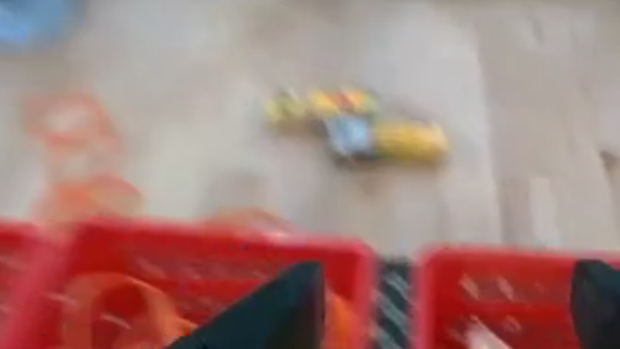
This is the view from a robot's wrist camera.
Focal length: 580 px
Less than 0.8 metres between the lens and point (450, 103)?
Yes

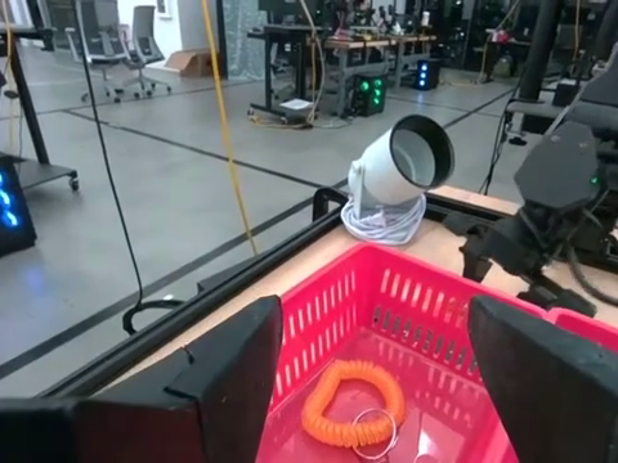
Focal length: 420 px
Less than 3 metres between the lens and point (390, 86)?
No

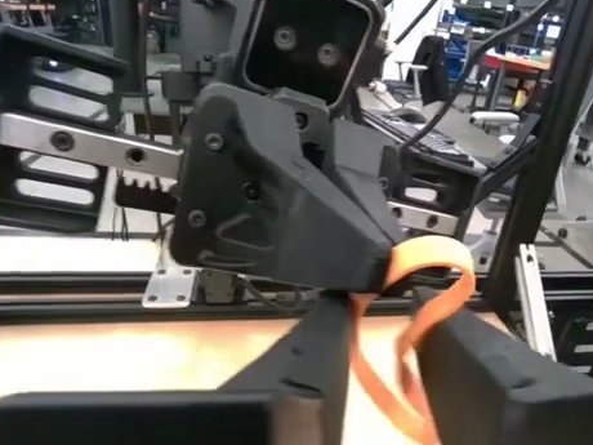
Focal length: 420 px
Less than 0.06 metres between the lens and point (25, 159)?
No

